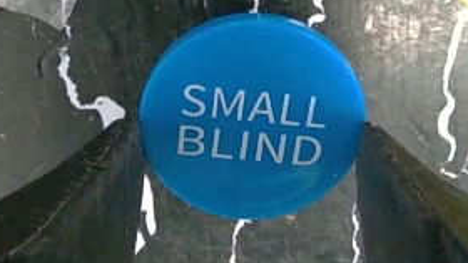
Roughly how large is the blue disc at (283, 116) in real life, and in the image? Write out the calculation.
Actual span: about 4.9 cm
Edges: (141, 116), (365, 116)
Span in pixels = 365 - 141 = 224 px
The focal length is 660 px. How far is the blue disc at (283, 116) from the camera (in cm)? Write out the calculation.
Depth = focal length * actual span / span in pixels = 660 * 4.9 / 224 = 14.4 cm
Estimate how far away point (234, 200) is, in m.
0.15
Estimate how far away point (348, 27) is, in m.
0.17
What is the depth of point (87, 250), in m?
0.10
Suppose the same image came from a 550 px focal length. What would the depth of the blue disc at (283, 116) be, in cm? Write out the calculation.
Depth = focal length * actual span / span in pixels = 550 * 4.9 / 224 = 12.0 cm
